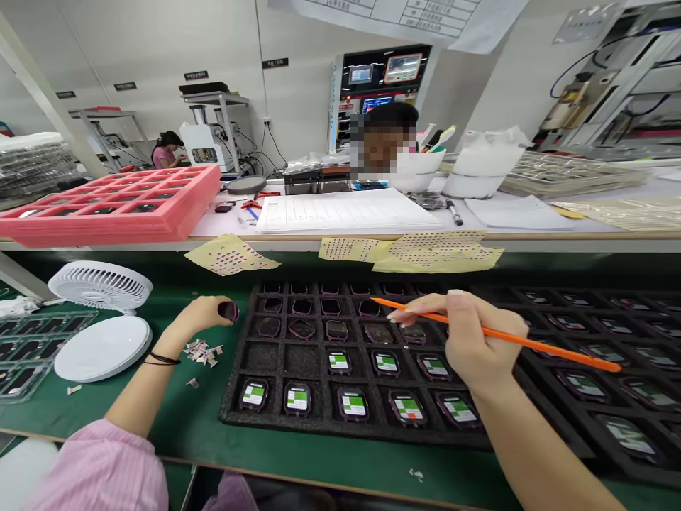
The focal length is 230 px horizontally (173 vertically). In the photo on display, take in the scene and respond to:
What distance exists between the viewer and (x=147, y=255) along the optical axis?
3.091ft

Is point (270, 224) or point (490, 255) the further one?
point (490, 255)

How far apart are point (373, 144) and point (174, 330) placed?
0.959 meters

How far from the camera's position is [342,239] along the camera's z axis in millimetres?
394

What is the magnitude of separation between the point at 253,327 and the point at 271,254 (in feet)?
1.110

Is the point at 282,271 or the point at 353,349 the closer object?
the point at 353,349

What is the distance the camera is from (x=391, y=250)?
0.423 m

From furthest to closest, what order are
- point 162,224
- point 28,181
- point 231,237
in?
point 28,181 > point 231,237 > point 162,224

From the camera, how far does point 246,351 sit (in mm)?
379

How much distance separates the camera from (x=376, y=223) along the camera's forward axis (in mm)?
412

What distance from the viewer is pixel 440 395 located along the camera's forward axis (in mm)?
373

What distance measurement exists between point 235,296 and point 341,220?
2.257 ft

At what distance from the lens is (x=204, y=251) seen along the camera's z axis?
1.252 feet

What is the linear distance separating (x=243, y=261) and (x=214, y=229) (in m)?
0.099

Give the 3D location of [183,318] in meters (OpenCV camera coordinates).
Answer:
(-0.235, 0.129, 0.292)

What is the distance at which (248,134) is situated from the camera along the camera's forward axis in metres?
2.656

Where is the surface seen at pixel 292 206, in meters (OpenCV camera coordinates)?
(-0.098, -0.137, 0.468)

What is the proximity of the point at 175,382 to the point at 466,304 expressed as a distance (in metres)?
0.460

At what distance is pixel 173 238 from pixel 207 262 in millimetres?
109

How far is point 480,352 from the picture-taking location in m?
0.203

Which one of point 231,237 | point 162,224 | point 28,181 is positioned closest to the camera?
point 162,224

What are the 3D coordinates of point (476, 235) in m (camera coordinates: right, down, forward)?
(0.193, -0.039, 0.417)

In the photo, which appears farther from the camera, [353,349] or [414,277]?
[414,277]
